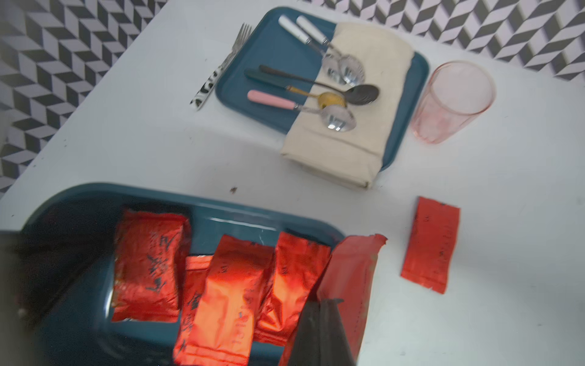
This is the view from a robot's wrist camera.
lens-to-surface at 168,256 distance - 22.1 centimeters
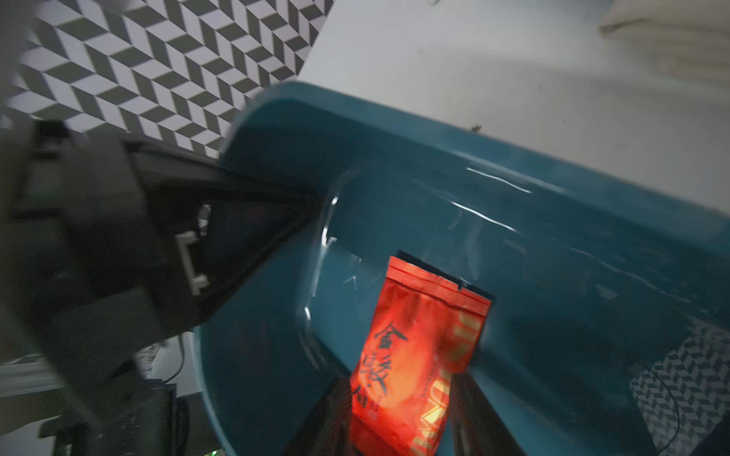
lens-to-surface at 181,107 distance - 37.0 centimeters
